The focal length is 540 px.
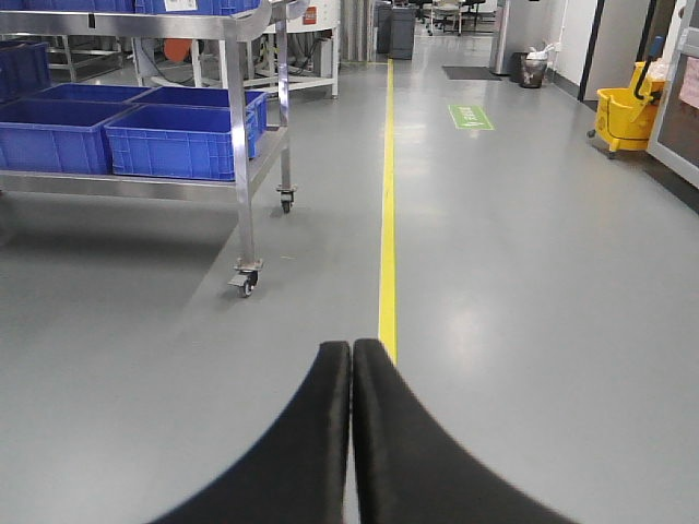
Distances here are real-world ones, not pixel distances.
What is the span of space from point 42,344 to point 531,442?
1395 mm

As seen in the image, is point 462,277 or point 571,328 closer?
point 571,328

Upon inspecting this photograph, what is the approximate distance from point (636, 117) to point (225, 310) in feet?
8.873

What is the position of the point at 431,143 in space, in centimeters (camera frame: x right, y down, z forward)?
(55.3, -67.9, 364.5)

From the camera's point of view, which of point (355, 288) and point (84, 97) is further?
point (84, 97)

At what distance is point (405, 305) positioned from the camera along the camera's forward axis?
73.50 inches

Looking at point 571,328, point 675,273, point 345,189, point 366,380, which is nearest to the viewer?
point 366,380

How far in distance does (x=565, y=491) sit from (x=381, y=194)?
5.930 feet

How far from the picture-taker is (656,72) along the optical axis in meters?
3.082

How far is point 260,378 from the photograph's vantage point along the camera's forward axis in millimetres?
1507

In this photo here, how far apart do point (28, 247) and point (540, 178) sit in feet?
8.358

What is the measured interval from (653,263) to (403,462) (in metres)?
2.467

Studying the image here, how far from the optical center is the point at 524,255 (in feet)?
7.316

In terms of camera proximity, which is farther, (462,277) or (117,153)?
(462,277)

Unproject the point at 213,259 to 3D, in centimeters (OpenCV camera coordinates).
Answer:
(-53.3, 5.9, 212.2)

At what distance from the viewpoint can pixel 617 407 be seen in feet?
4.791

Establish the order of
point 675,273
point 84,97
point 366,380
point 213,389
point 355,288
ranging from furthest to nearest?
point 84,97 → point 675,273 → point 355,288 → point 213,389 → point 366,380

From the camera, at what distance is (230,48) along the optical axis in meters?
1.527

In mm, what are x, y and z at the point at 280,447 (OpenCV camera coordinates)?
(-10, 28, 76)

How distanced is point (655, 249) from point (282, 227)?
5.270 feet

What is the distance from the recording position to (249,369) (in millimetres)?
1539

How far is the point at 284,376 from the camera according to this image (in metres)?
1.520

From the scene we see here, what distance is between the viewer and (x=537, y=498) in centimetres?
119.7
